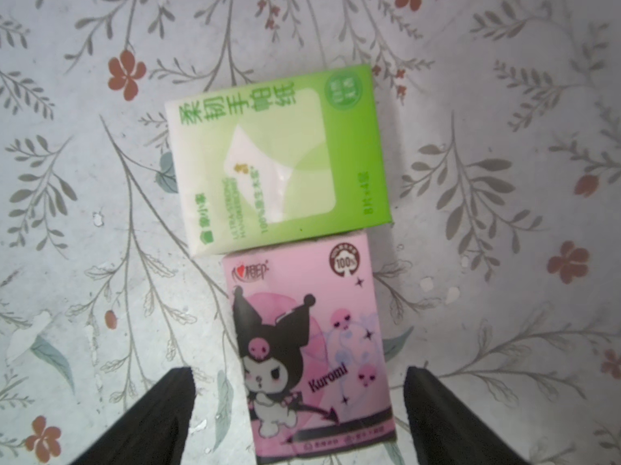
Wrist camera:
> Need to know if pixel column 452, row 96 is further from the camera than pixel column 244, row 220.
yes
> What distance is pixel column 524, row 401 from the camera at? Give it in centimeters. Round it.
13
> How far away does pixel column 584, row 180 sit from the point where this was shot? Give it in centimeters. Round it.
12
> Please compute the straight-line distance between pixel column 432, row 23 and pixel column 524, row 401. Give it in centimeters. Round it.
16
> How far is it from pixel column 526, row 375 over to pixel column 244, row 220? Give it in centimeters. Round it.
14
